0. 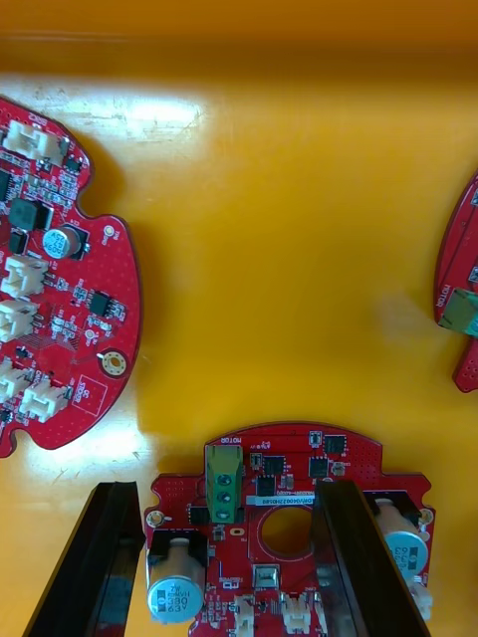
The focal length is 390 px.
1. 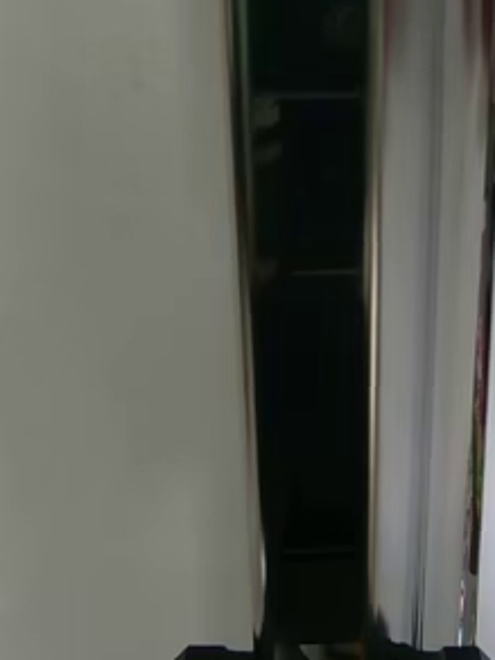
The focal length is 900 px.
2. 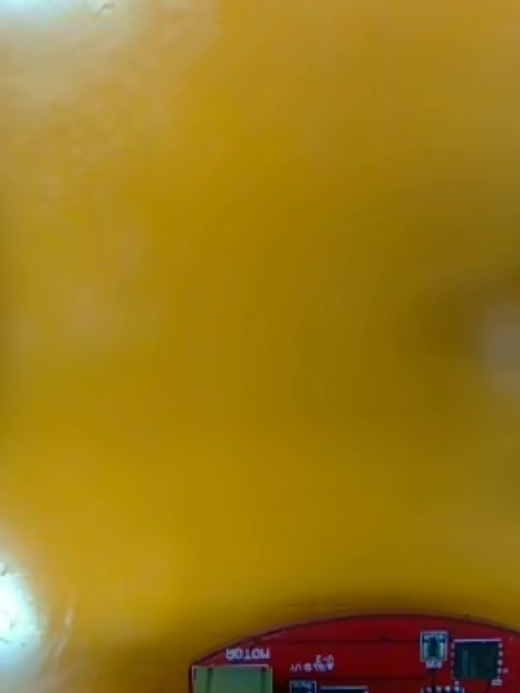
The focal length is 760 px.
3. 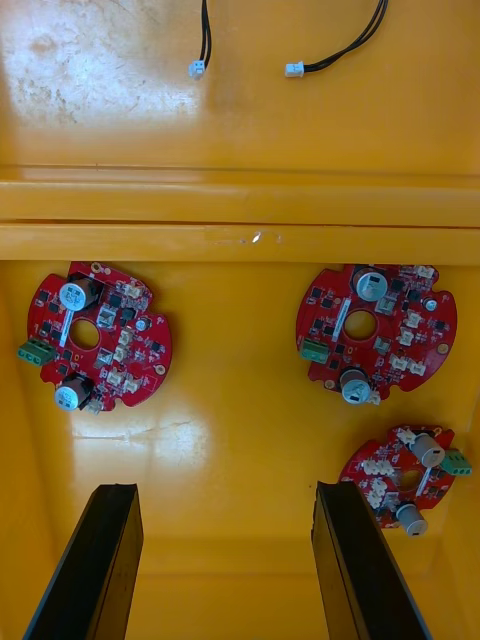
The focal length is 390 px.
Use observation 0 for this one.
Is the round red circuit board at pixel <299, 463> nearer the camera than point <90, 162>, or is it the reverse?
Point <90, 162> is closest.
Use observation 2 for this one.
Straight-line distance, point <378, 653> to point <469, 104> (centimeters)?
I get 7.3 cm.
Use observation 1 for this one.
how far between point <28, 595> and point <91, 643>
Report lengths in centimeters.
roughly 1.2 cm
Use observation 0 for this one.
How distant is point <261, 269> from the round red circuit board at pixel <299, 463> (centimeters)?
It comes to 6.1 cm.
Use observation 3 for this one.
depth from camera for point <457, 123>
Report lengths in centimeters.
Roughly 20.3 cm.
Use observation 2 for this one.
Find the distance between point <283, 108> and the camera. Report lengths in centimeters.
I'd estimate 8.6 cm.
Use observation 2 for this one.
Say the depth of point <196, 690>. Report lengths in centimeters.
The camera is 10.2 cm from point <196, 690>.
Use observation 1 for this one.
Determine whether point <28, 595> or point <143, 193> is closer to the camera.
Point <143, 193>, by the look of it.
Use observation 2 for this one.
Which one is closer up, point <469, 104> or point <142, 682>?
Point <469, 104>, by the look of it.
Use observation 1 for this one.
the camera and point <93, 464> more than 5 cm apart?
yes
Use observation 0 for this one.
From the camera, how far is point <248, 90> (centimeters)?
Roughly 8.9 cm from the viewpoint.
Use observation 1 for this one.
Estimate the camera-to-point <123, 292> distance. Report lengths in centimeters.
10.9 cm or so.
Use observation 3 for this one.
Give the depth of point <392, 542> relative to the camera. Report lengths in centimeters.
Estimated at 30.5 cm.
